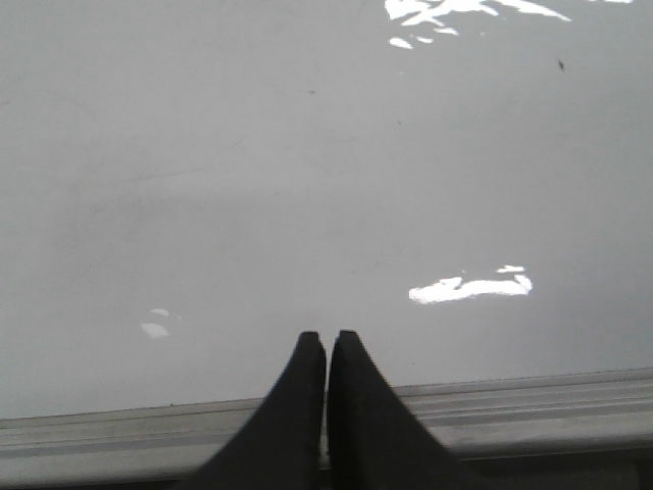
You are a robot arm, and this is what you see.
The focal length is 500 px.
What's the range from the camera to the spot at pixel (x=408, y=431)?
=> I'd say 3.0 inches.
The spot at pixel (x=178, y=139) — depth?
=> It's roughly 6.4 inches from the lens.
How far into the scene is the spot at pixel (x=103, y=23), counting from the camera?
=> I'd say 6.7 inches.
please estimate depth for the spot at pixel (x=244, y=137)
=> It's about 6.4 inches away.
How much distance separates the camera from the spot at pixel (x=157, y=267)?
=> 6.4 inches.
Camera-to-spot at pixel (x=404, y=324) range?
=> Close to 5.9 inches.
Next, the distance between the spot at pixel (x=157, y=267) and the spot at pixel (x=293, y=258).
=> Estimated: 1.7 inches.
